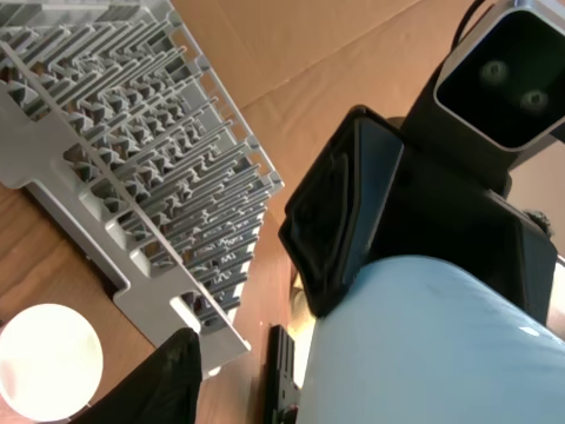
Is the camera more than 6 centimetres away from the surface at (333, 163)? True or false?
true
At what distance from the camera does the surface at (34, 256) appear?
around 37.1 centimetres
Which is the closer of the two, the surface at (240, 35) or the surface at (85, 118)?
the surface at (85, 118)
Give me the depth of the surface at (537, 27).
around 12.7 centimetres
Relative to the camera, is the surface at (140, 350) farther off than the surface at (336, 65)? True or false?
false
